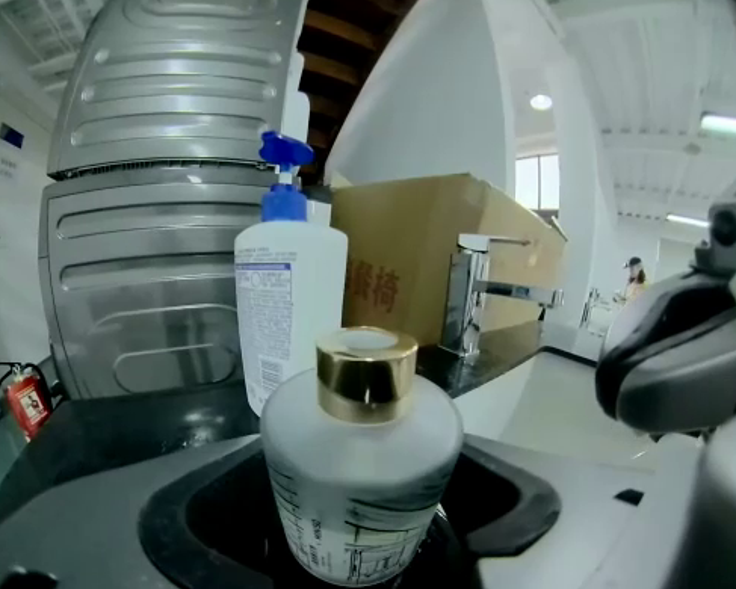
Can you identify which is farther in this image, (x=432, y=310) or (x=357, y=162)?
(x=357, y=162)

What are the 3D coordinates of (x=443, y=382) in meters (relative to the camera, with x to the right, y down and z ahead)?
(0.086, 0.097, 0.237)

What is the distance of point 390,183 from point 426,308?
0.28 metres

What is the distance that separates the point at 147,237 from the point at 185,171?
0.14 m

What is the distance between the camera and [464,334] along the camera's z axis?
0.31 meters

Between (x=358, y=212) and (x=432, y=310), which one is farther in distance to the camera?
(x=358, y=212)

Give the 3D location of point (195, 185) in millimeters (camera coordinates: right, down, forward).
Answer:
(-302, -208, 334)

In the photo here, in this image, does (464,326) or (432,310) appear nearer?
(464,326)

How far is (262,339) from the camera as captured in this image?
5.21 inches

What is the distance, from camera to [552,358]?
0.36 metres

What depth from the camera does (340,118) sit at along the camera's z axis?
4.925ft

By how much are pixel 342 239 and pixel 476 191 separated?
313mm

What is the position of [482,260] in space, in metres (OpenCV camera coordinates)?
(0.157, -0.049, 0.300)

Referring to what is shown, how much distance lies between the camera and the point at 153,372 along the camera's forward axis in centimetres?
32.1

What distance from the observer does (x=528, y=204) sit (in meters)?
4.93

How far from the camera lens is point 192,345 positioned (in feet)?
1.20

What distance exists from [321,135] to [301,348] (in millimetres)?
2020

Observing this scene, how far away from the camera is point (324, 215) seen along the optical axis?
3.582 feet

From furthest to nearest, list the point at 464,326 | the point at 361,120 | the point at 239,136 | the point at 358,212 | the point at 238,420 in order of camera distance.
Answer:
the point at 361,120 → the point at 358,212 → the point at 239,136 → the point at 464,326 → the point at 238,420

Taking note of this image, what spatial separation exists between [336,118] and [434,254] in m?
1.68

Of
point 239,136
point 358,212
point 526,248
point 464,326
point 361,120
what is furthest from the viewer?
point 361,120

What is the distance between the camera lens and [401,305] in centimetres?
45.7
